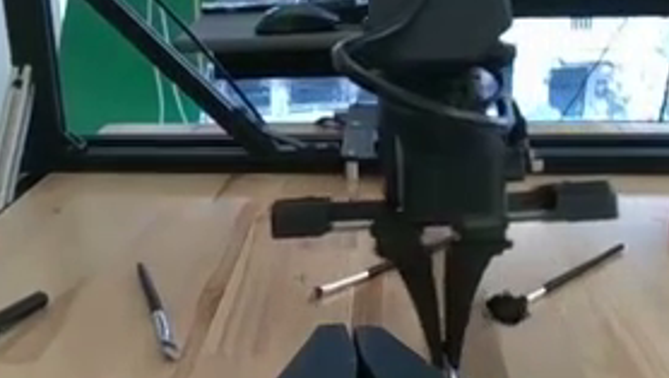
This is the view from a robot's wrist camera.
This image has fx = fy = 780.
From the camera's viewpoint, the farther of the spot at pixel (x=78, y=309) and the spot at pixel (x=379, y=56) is the spot at pixel (x=78, y=309).
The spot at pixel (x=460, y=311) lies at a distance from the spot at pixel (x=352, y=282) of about 5.1 inches.
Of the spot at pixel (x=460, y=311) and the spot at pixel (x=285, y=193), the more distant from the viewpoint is the spot at pixel (x=285, y=193).
